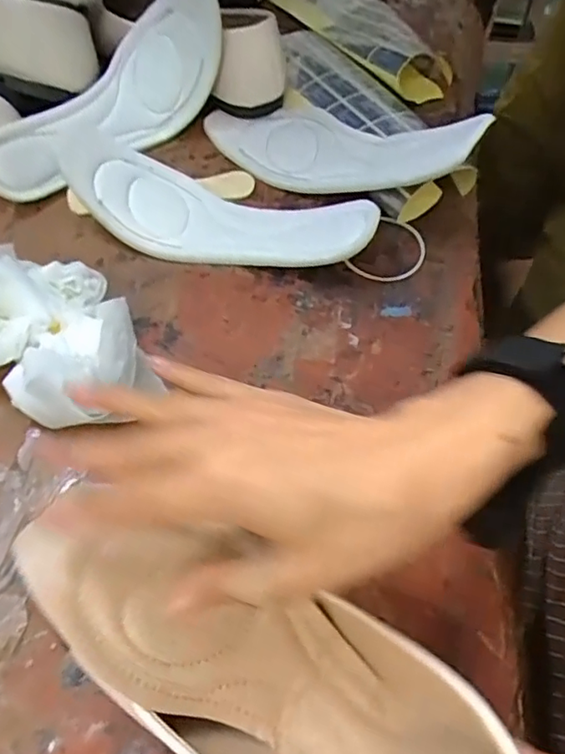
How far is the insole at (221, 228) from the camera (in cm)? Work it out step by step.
Endpoints: (52, 149), (375, 234)
Actual size ≈ 24.1 cm
Size in the image = √((375 - 52)² + (234 - 149)²) = 334 px
Focal length ≈ 590 px
Distance = focal length · actual size / size in the image = 590 · 24.1 / 334 = 42.6 cm
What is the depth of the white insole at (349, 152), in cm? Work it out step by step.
Endpoints: (203, 130), (475, 145)
Actual size ≈ 21.3 cm
Size in the image = √((475 - 203)² + (145 - 130)²) = 272 px
Distance = focal length · actual size / size in the image = 590 · 21.3 / 272 = 46.2 cm
